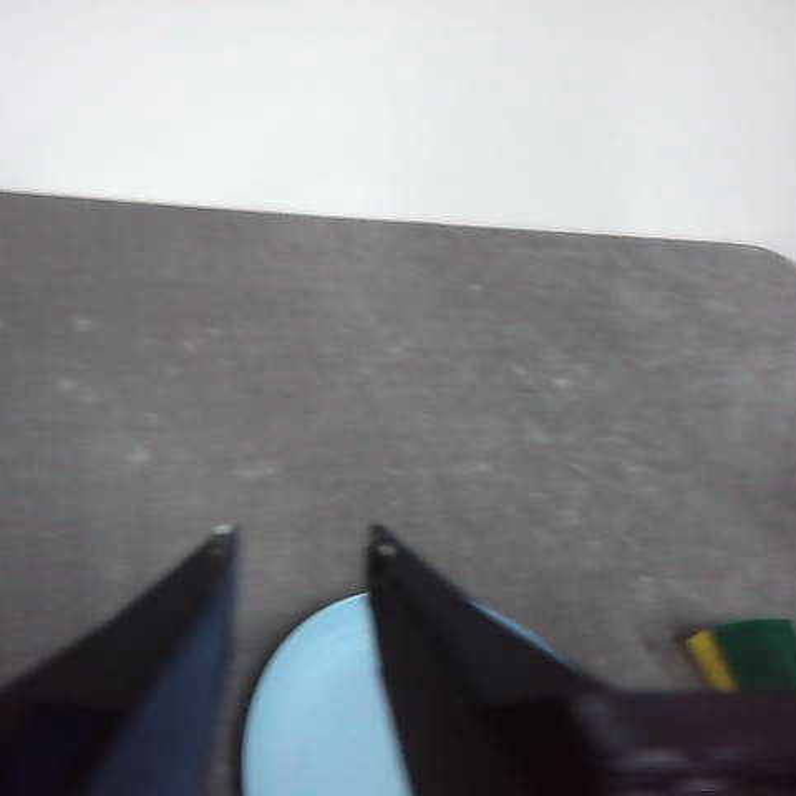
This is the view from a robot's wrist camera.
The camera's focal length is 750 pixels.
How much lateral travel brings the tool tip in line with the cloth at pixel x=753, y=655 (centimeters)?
Something like 26.8 cm right.
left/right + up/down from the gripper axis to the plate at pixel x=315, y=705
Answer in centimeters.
The gripper should go 0.7 cm right and 21.1 cm down.
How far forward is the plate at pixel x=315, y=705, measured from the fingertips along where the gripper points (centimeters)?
19.2 cm forward.
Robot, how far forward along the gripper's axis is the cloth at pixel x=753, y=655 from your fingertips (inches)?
10.0 in.
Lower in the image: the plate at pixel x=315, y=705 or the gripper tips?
In the image, the plate at pixel x=315, y=705 appears lower than the gripper tips.
